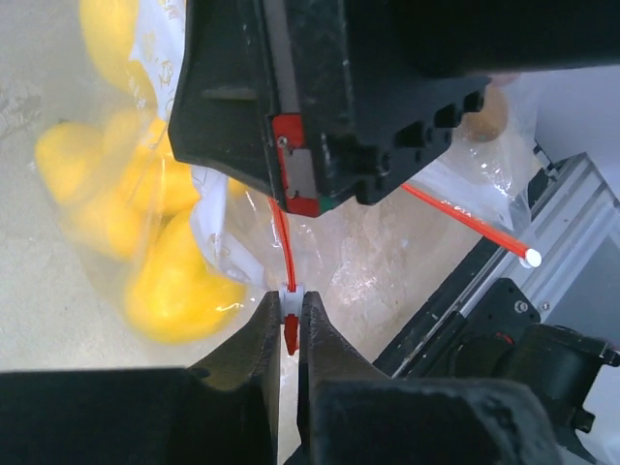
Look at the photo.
measured depth of the point at 107,394:
0.032 m
the point at 511,301 observed depth:
0.412 m
the point at 473,281 distance from lens:
0.413 m
sensor-to-point at 193,72 distance:
0.114 m
the point at 141,349 z distance from camera:
0.309 m
camera-to-point at 90,338 distance:
0.299 m
Euclidean distance the point at 473,281 to the point at 107,394:
0.428 m
